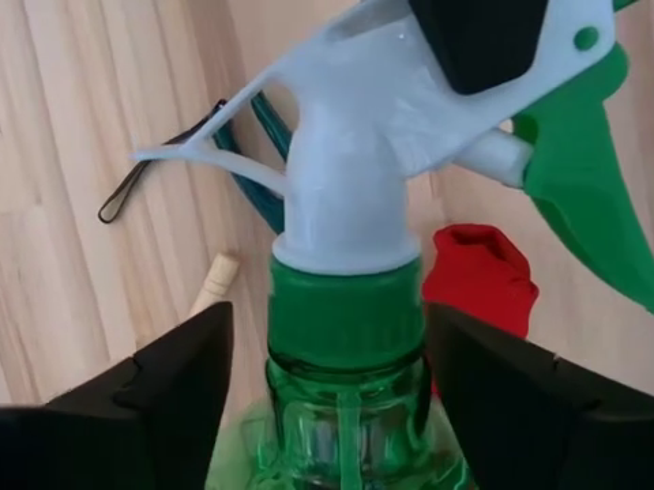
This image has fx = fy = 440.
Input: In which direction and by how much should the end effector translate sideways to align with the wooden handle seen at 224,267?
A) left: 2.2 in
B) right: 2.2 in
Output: A) left: 2.2 in
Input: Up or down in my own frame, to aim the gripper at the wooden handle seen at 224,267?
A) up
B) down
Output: B) down
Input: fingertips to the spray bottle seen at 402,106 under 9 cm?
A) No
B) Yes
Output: B) Yes
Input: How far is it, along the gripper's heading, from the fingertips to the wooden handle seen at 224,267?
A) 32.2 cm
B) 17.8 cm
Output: B) 17.8 cm
